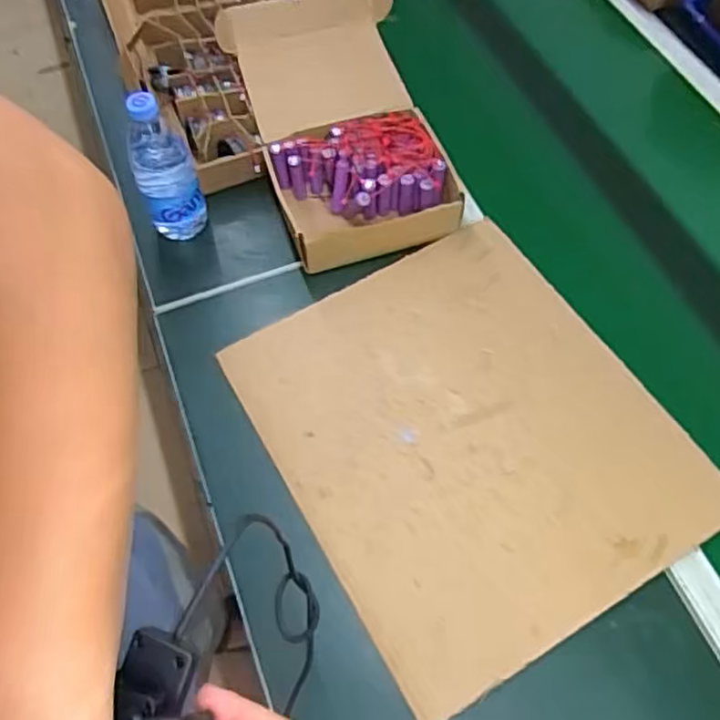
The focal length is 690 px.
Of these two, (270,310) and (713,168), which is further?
(713,168)

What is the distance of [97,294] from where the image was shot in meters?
0.278

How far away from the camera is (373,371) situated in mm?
791

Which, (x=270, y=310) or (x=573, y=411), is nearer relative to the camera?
(x=573, y=411)

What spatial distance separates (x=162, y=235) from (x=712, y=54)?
922 mm

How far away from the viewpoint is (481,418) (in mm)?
756

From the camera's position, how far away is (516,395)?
2.524 ft

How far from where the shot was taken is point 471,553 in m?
0.685

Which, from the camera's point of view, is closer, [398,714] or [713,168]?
[398,714]

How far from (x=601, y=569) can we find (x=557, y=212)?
38.20 inches

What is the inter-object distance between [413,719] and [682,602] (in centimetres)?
27.6

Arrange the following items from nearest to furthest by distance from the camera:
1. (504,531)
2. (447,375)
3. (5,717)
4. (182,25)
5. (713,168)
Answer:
(5,717) < (504,531) < (447,375) < (182,25) < (713,168)

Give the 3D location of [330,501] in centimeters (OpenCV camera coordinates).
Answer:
(-3.1, 14.7, 71.6)

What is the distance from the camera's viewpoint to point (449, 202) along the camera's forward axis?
84.0cm

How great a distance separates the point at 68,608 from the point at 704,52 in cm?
124.5

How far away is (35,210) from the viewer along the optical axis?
26.6cm

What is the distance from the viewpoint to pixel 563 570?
2.206 ft

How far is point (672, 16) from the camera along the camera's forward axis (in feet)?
3.728

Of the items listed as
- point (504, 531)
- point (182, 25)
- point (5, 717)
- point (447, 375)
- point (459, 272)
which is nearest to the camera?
point (5, 717)

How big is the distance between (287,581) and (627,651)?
33.0 cm

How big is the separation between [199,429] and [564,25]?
4.031 ft

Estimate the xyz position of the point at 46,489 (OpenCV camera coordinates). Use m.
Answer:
(-0.121, 0.050, 0.267)

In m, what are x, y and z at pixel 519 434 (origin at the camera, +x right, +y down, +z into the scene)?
(0.173, 0.080, 0.743)
